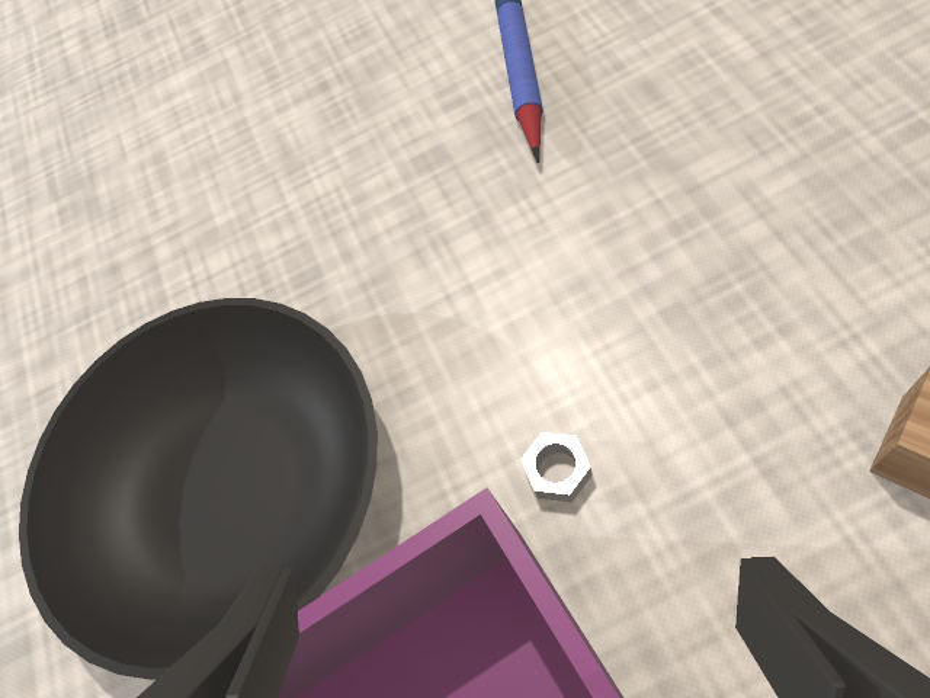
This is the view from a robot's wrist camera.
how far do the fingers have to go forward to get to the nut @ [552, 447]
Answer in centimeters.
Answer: Approx. 8.6 cm.
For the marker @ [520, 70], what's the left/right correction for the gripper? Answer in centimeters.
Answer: Right: 1.3 cm.
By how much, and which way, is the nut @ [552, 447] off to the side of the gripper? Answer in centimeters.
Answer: Right: 1.8 cm.
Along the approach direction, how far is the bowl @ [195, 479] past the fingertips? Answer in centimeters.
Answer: Approx. 10.8 cm.
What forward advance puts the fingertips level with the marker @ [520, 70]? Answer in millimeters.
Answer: Approx. 182 mm.
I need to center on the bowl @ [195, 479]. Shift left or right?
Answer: Left.
